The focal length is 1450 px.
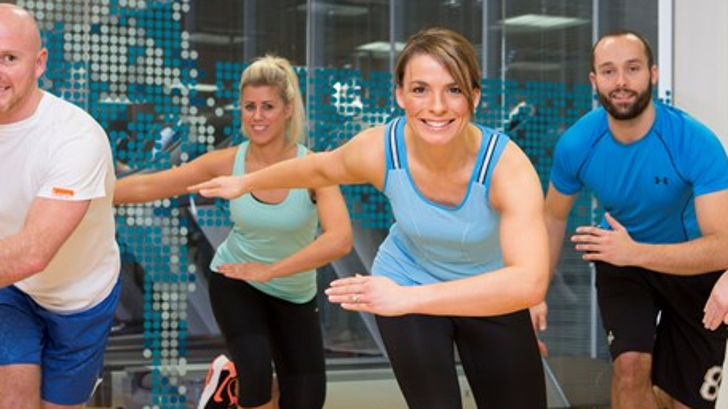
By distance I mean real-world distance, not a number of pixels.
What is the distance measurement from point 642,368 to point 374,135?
1.56 metres

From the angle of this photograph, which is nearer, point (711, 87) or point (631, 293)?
point (631, 293)

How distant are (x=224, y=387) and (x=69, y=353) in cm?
141

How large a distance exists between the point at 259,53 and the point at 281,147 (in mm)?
1310

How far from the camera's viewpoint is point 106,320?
3.89 metres

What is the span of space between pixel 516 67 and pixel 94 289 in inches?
138

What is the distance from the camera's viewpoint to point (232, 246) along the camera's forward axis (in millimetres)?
5024

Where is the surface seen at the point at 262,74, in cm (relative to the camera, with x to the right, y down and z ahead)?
(-33, -43, 485)

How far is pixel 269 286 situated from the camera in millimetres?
4833

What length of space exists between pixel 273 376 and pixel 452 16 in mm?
2147

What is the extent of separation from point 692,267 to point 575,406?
2688 millimetres

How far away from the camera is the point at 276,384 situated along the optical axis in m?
5.12

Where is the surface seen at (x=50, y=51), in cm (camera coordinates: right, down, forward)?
(-119, -58, 566)

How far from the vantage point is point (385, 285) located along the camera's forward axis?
9.62 ft

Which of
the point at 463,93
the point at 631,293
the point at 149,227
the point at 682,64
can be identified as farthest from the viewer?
the point at 682,64

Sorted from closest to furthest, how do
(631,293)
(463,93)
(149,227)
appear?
(463,93)
(631,293)
(149,227)

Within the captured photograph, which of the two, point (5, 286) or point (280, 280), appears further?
point (280, 280)

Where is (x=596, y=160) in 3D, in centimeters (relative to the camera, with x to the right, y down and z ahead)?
(74, -14, 462)

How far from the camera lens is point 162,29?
19.4 ft

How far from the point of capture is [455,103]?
3.26m

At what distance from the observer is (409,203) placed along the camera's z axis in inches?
133

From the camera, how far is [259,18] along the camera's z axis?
616 cm

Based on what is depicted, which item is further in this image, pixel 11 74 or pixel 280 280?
pixel 280 280
